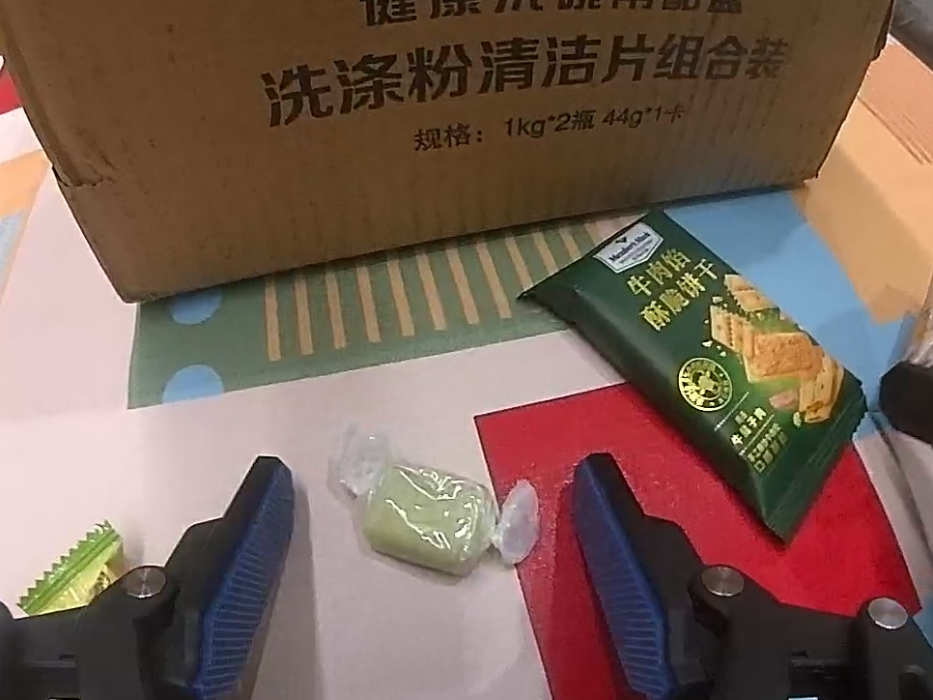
Question: On a mirror-reversed display of this view, which side of the dark green chip packet at (692,336) would the pale green candy at (425,515) show up on, left or right? Answer in JSON.
Answer: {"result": "right"}

Question: Would the gripper need to open wider for the dark green chip packet at (692,336) than for the pale green candy at (425,515)? Answer in JSON.
Answer: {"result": "yes"}

Question: If this photo were flipped vertically, which side would the dark green chip packet at (692,336) be on, right or left? Answer in JSON.
Answer: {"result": "right"}

